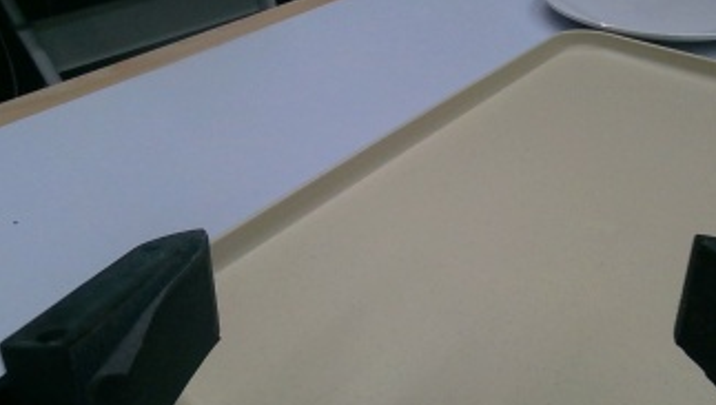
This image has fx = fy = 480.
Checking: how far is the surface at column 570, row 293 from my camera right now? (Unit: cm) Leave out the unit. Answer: 20.0
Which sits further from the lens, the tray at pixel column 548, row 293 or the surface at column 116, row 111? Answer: surface at column 116, row 111
